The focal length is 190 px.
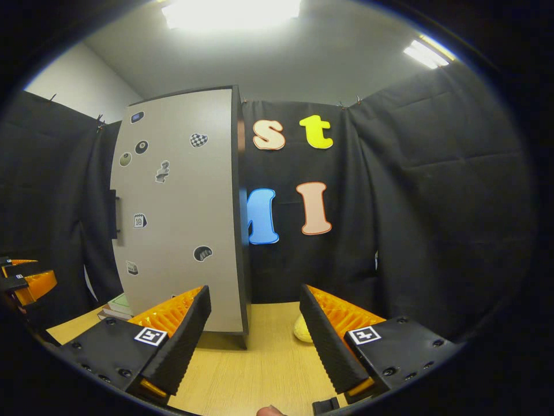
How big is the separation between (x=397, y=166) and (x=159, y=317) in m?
0.965

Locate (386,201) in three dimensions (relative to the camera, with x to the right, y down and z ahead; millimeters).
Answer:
(541, -36, 789)

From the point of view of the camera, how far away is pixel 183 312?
9.0 cm

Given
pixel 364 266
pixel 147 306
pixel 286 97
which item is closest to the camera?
pixel 147 306

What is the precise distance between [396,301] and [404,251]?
0.920 ft

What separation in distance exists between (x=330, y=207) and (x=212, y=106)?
0.775m

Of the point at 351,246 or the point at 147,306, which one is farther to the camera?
the point at 351,246

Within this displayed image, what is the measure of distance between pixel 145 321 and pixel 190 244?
34.8 cm

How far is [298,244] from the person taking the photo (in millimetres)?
918

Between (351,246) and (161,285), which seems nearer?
(161,285)

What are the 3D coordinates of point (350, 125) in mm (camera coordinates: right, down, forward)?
(487, -601, 1017)

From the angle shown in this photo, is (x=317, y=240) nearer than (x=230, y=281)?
No

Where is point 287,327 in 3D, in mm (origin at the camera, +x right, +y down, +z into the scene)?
(56, 524, 580)

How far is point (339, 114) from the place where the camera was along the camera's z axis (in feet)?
3.477

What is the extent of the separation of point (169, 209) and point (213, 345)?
0.541 meters

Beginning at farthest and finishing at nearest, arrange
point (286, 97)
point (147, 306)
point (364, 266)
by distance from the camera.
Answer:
1. point (286, 97)
2. point (364, 266)
3. point (147, 306)

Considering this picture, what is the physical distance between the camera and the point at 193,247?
391 mm

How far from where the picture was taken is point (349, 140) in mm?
996

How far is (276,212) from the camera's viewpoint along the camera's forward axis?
3.032 ft

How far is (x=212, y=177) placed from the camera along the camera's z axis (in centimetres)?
40.7

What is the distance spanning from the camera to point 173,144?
0.395m

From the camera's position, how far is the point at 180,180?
39.4cm

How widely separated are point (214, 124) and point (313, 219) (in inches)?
27.50
